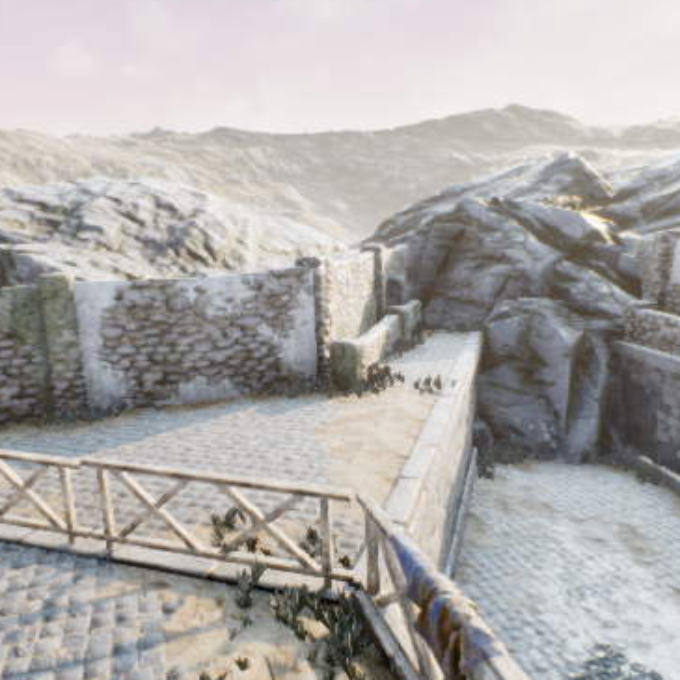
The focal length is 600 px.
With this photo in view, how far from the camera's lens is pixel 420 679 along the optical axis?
4.99 meters

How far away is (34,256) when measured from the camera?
15092mm

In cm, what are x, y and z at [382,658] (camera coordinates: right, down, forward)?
(38, 294, 546)

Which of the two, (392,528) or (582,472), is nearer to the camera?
(392,528)

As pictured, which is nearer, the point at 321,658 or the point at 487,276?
the point at 321,658

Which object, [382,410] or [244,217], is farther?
[244,217]

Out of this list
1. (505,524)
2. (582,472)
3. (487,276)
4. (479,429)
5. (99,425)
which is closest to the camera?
(99,425)

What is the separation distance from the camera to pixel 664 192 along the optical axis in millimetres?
27812

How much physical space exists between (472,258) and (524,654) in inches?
582

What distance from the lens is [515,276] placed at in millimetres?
20804

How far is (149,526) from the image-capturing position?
313 inches

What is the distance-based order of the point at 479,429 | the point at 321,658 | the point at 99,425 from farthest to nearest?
the point at 479,429 → the point at 99,425 → the point at 321,658

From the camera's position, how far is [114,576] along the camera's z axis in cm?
677

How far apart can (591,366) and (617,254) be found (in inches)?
179

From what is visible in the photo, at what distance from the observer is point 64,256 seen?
52.5 feet

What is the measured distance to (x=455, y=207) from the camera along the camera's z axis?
2406cm

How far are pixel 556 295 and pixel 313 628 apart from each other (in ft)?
56.4

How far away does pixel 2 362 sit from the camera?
1247 cm

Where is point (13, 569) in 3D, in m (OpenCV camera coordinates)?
(-4.03, 2.84, 6.94)

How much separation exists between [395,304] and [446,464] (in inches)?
439

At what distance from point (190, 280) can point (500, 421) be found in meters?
11.0

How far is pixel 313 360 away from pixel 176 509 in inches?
270

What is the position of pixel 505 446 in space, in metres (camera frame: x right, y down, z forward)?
(5.04, 3.30, 18.84)
